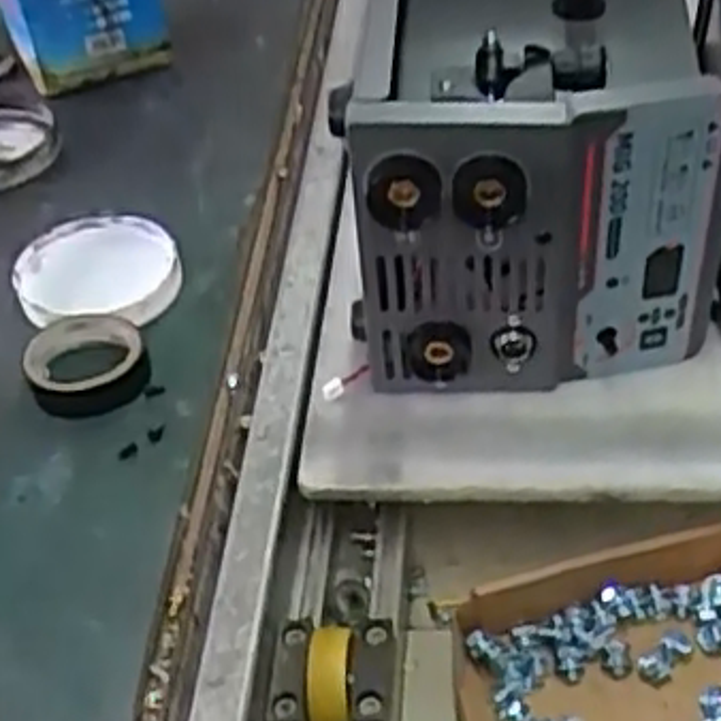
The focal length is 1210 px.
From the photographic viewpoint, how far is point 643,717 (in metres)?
0.535

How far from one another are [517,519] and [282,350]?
149 mm

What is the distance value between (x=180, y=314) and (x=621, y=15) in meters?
0.315

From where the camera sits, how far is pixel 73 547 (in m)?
0.555

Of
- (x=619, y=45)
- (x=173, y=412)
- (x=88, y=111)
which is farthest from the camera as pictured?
(x=88, y=111)

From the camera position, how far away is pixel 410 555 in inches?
23.96

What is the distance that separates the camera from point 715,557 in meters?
0.577

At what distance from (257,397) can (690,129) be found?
0.244m

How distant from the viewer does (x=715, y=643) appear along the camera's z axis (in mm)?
556

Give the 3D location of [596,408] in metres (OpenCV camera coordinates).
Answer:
(0.118, 0.024, 0.596)

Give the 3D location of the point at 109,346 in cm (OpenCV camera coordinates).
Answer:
(-12.7, -0.6, 63.6)

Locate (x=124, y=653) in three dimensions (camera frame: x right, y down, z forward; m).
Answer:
(-0.099, 0.124, 0.511)

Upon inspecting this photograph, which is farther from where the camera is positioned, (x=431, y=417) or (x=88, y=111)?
(x=88, y=111)

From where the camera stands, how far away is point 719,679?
54.4 centimetres

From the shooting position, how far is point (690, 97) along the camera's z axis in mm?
504

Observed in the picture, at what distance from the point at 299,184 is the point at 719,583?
0.353 meters

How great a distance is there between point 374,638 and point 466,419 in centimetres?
12.5

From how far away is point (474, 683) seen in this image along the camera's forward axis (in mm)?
550

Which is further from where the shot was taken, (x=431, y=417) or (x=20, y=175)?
(x=20, y=175)

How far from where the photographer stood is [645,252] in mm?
555

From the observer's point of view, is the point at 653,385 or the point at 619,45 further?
the point at 619,45

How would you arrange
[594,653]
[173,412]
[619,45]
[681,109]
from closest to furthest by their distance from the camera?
[681,109]
[594,653]
[173,412]
[619,45]

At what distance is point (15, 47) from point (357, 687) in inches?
19.70
